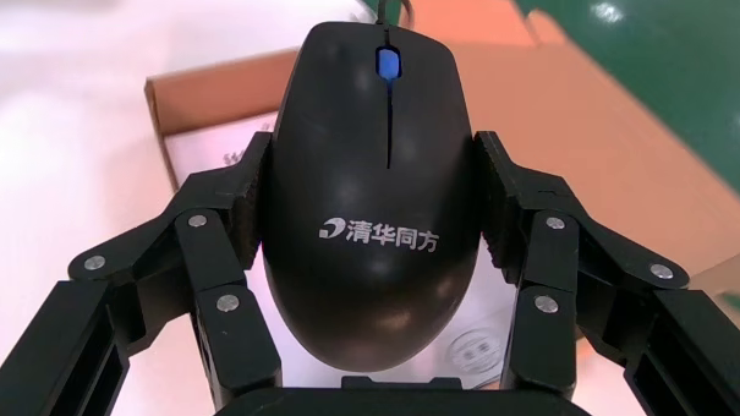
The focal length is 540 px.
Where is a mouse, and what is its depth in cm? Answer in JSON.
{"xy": [370, 204], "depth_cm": 12.6}
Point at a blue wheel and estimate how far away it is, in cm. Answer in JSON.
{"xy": [385, 64], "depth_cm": 14.8}
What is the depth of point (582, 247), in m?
0.113
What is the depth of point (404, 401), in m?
0.069
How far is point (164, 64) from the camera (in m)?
0.417
